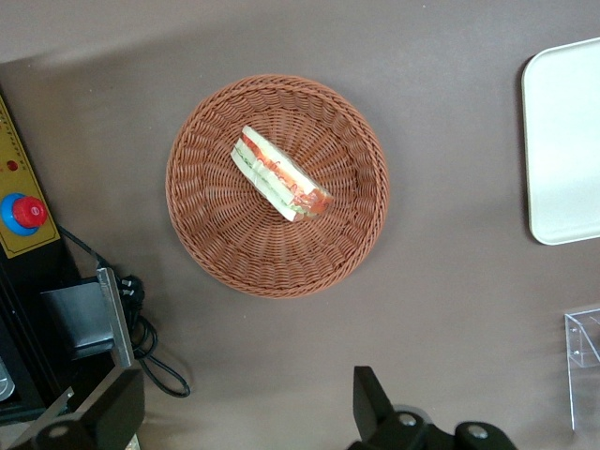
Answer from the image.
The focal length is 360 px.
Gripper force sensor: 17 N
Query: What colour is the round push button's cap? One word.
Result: Red
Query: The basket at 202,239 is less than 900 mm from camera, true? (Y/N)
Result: Y
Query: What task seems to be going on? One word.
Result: Pick-and-place
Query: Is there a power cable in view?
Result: Yes, a black cable is coiled on the left side.
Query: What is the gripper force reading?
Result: The gripper force sensor reads 17 N.
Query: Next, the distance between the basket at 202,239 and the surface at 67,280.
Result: 226 mm
